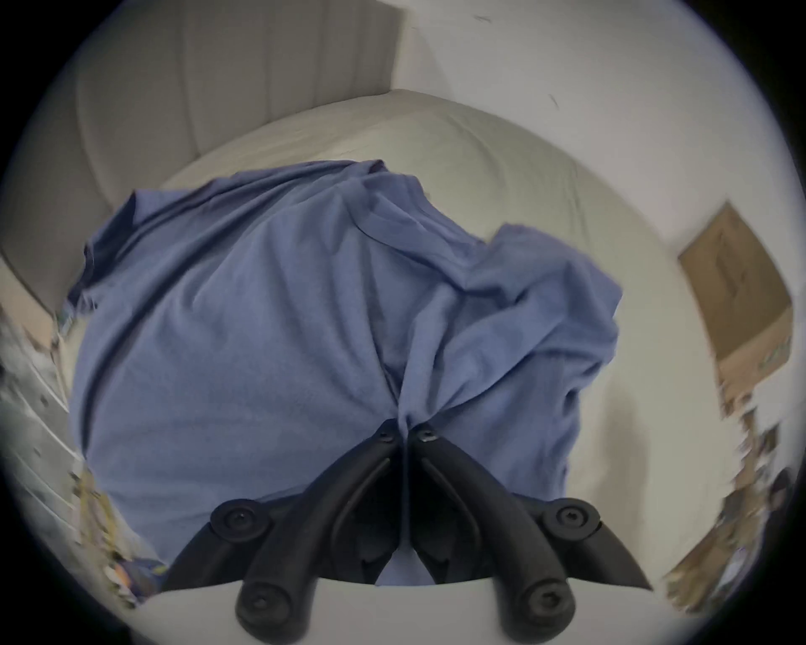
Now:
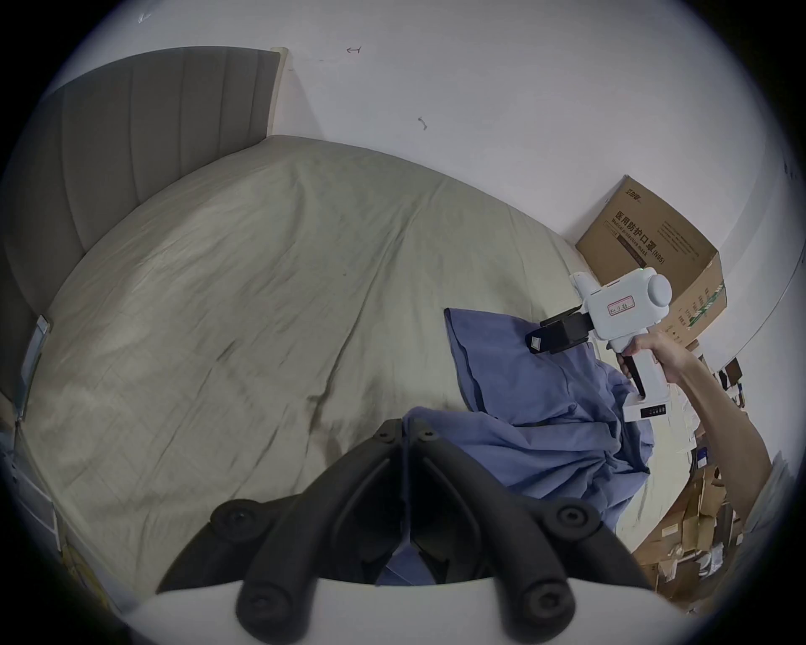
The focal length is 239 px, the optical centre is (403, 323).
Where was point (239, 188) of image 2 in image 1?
[405, 121]
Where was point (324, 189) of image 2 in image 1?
[493, 144]
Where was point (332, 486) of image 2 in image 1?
on the gripper
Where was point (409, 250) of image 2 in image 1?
[589, 223]
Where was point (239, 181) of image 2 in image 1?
[399, 115]
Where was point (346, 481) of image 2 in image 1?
on the gripper
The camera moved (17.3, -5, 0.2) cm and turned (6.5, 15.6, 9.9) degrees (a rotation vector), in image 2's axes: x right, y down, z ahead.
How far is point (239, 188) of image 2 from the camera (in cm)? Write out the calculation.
Same point in image 1: (405, 121)
Lens distortion: too large to triangulate
Estimated depth ~ 35.0 cm
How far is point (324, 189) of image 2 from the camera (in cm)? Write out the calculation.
Same point in image 1: (493, 144)
Lens distortion: too large to triangulate
Estimated depth ~ 42.6 cm
